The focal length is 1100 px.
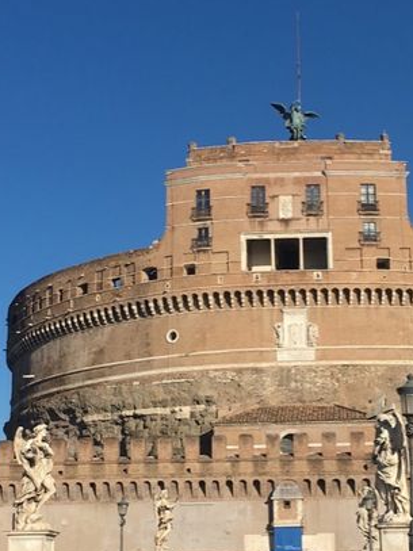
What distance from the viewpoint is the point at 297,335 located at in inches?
2186

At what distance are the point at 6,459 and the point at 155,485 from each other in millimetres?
7514

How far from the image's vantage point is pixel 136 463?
48.6 metres

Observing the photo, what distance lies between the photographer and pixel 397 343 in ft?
182

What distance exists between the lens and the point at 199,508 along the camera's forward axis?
47.4 meters

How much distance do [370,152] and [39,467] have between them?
42661 millimetres

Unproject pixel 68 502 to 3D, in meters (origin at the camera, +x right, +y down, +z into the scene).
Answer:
(-6.06, 10.00, 48.35)

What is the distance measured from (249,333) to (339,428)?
7870 mm

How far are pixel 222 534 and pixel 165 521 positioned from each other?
13204 mm

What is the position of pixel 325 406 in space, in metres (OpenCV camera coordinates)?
(5.76, 6.36, 53.05)

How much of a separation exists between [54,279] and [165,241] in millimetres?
8835

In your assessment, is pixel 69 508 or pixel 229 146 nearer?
pixel 69 508

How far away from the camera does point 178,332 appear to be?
57254 millimetres

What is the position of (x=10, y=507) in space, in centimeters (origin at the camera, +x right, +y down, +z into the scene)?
(-886, 1047, 4980)

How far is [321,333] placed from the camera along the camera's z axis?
55.4m

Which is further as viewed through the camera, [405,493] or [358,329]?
[358,329]

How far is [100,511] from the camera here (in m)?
48.1

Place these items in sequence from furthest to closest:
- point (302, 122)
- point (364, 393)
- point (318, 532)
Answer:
point (302, 122)
point (364, 393)
point (318, 532)

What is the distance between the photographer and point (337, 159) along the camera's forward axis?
58.9 m

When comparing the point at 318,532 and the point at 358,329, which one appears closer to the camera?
the point at 318,532

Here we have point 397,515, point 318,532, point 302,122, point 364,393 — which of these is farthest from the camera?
point 302,122

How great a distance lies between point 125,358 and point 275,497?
14870mm

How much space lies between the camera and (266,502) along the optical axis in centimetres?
4713
